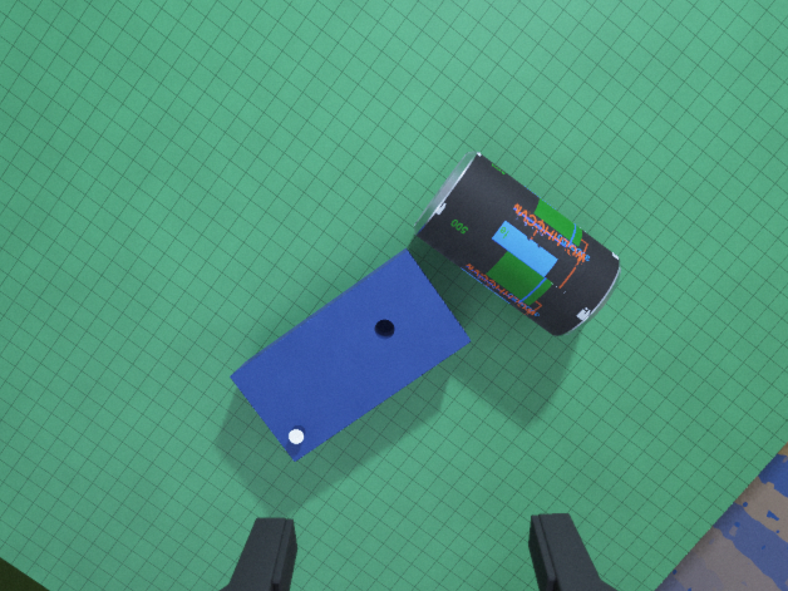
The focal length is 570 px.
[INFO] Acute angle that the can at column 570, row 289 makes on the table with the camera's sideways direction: 36°
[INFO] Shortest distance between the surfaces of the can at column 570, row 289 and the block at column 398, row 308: 0.4 in
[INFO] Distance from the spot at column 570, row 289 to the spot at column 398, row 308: 4.2 in
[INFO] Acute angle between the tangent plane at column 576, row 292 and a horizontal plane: 7°
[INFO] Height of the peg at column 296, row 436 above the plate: 0.3 in
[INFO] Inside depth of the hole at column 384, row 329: 0.9 in
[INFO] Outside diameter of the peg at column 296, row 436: 0.4 in
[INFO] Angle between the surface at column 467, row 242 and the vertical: 56°
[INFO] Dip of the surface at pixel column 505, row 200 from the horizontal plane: 28°
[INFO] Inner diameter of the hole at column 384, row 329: 0.5 in
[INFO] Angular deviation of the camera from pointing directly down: 7°
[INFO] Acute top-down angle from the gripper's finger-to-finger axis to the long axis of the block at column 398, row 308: 34°
